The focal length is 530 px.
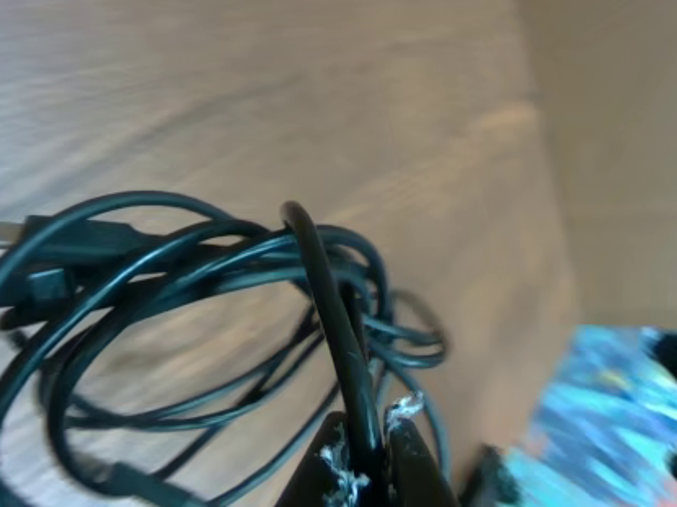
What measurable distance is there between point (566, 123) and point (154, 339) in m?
0.72

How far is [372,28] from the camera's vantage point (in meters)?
0.52

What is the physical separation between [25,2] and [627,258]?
2.830 ft

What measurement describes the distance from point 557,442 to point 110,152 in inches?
43.77

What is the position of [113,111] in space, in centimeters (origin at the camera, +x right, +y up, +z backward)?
(-13.8, 8.8, -33.7)

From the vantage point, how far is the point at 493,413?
0.67 metres

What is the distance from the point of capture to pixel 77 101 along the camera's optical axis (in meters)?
0.32

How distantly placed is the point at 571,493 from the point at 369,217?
1003mm

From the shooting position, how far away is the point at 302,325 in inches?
17.36

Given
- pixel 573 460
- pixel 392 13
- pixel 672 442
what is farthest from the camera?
pixel 573 460

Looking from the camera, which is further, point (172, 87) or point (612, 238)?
point (612, 238)

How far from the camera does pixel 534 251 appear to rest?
2.583ft

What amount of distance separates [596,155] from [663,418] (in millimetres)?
526

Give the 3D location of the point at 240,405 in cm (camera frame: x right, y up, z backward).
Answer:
(-6.9, -10.8, -38.3)

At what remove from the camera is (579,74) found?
2.536 ft

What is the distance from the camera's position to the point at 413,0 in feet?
1.90

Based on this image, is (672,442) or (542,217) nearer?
(542,217)

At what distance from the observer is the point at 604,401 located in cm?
101.0

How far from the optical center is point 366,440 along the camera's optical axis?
0.272 ft

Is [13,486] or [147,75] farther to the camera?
[147,75]

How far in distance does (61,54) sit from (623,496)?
1246mm

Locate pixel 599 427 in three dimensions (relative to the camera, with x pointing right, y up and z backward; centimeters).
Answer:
(53.3, -35.7, -104.1)

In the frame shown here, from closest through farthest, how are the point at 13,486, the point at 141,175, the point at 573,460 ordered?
the point at 13,486
the point at 141,175
the point at 573,460
